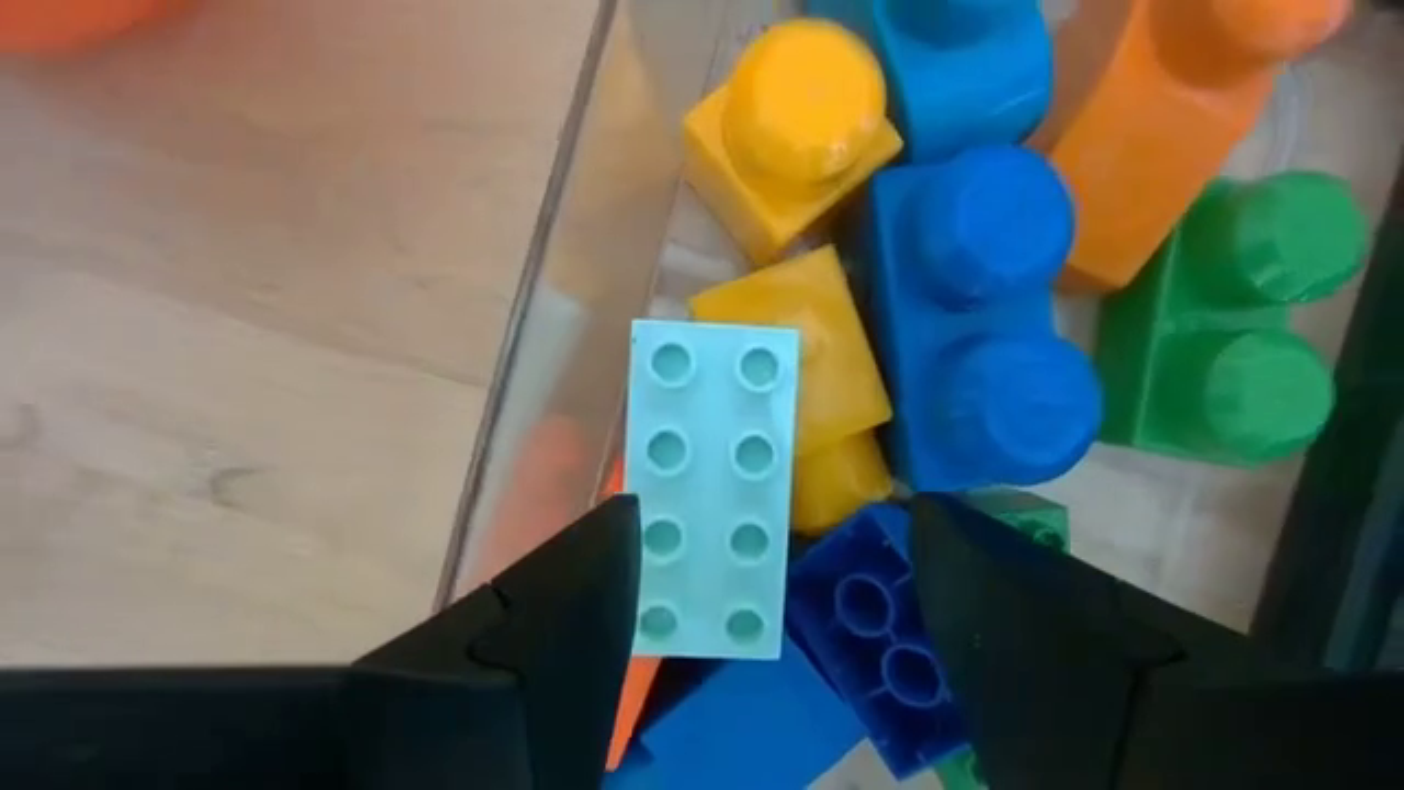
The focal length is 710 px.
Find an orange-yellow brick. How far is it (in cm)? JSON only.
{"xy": [793, 139], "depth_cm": 11.7}
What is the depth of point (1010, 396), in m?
0.121
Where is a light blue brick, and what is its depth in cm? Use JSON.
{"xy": [714, 371], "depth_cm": 13.1}
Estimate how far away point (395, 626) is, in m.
0.179
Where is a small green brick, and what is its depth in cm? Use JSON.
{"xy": [1025, 508], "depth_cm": 15.9}
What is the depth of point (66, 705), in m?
0.034
